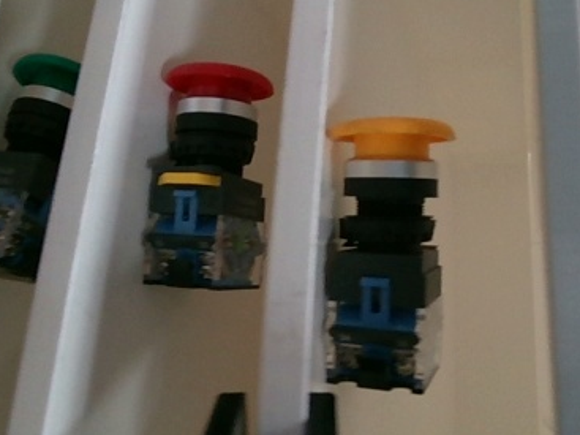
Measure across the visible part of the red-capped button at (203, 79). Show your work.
Real span ≈ 3.6 cm
Edges: (165, 75), (272, 86)
Apparent span = √((272 − 165)² + (86 − 75)²) = 108 px
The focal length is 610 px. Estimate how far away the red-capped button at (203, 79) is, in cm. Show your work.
Depth = focal length × real span ÷ apparent span = 610 × 3.6 ÷ 108 = 20.3 cm
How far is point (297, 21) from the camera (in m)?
0.165
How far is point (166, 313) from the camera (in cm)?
20.8
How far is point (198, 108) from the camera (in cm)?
20.2
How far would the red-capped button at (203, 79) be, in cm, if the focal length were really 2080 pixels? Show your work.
Depth = focal length × real span ÷ apparent span = 2080 × 3.6 ÷ 108 = 69.3 cm
